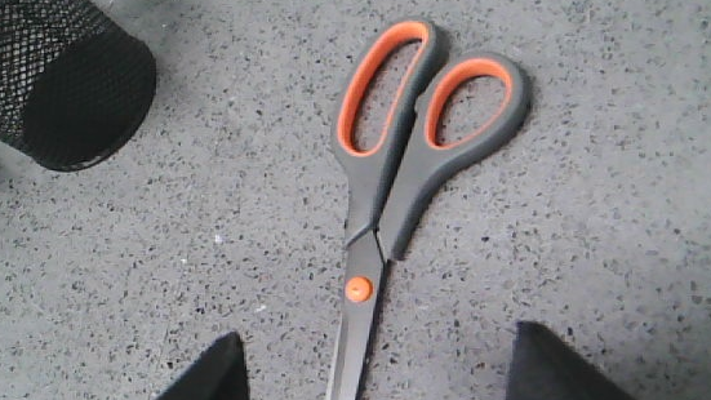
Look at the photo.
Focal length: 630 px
Along the tool axis, the scissors sits beyond the tool tip by 14.5 centimeters.
Compared with the fingertips, the scissors sits off to the side by 0.7 centimeters right.
